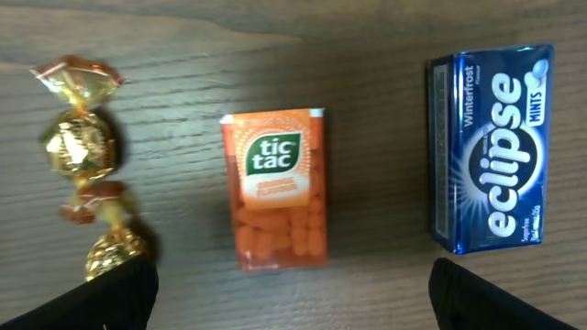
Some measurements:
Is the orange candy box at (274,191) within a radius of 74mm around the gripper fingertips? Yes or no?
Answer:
Yes.
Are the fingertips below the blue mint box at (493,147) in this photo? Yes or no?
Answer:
Yes.
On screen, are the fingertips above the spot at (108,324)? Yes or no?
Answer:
Yes.
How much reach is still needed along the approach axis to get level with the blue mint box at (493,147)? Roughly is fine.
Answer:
4cm or so.
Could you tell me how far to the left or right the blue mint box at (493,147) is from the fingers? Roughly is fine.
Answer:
Probably 7cm right.
